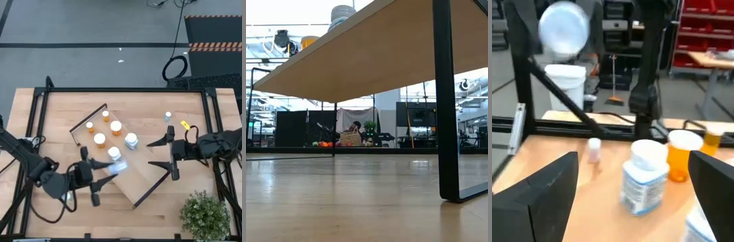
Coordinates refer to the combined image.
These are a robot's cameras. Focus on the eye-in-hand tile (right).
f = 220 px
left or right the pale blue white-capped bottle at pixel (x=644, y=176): right
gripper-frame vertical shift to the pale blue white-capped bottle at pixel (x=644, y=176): down by 8.2 centimetres
